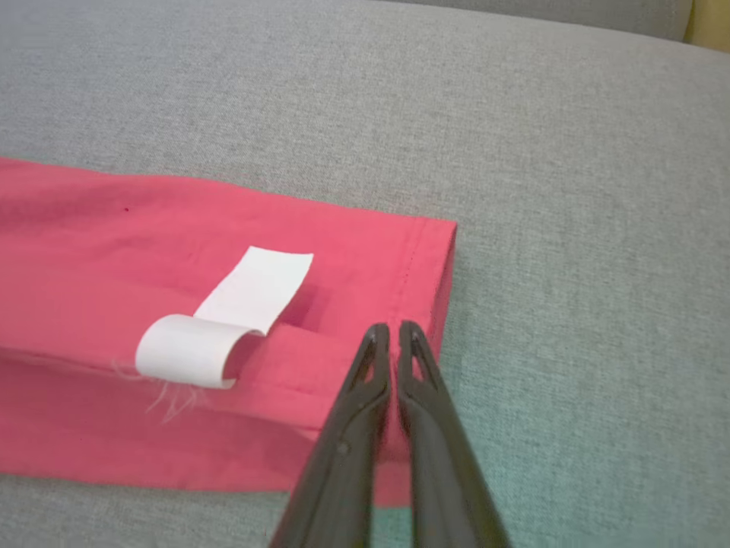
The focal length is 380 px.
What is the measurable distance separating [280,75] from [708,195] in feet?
0.762

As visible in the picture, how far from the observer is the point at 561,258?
162 millimetres

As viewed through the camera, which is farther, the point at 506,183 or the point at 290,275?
the point at 506,183

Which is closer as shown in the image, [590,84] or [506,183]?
[506,183]

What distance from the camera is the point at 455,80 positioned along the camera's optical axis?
0.214m

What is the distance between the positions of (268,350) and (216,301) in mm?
29

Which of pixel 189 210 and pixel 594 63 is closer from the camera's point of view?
pixel 189 210

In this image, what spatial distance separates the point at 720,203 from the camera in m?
0.173

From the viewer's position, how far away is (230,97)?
0.216 m

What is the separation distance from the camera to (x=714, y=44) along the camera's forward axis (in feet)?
1.051

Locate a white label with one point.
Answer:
[227,320]

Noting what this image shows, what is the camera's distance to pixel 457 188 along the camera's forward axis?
0.180 metres

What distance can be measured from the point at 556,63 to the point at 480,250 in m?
0.140

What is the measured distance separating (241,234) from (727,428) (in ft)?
0.700

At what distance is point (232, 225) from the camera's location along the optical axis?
0.169 m

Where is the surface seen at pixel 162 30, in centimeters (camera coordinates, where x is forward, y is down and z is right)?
(25.1, -15.3, -12.7)

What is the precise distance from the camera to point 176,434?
0.138 m

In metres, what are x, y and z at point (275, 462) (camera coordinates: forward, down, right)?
(0.133, 0.068, -0.032)
